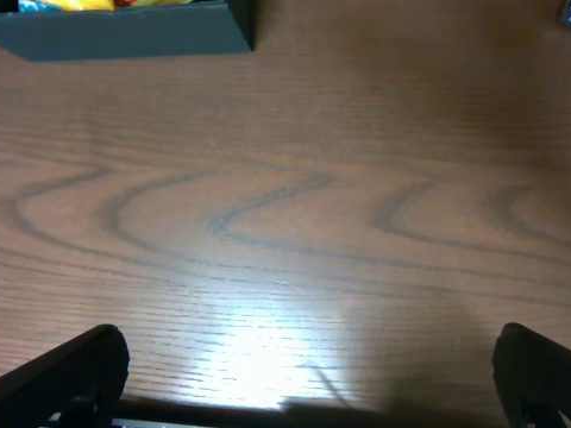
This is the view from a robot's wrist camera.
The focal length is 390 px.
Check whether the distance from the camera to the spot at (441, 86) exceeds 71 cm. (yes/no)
No.

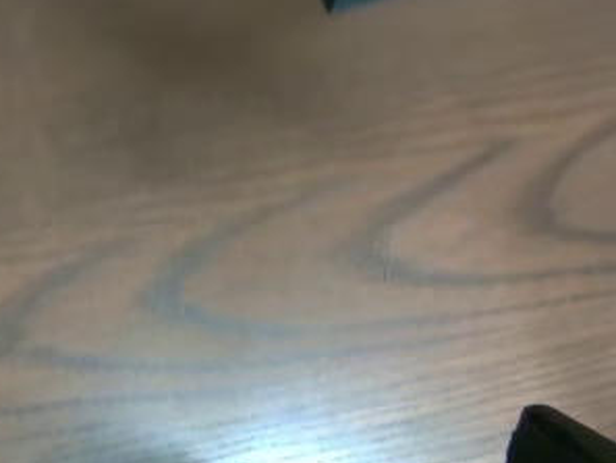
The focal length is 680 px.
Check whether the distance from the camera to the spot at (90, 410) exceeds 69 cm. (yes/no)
No.

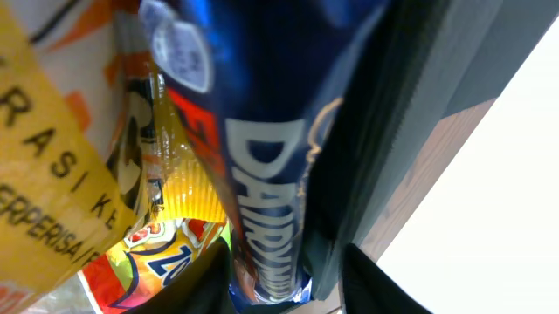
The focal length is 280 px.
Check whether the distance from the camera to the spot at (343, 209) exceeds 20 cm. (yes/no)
No.

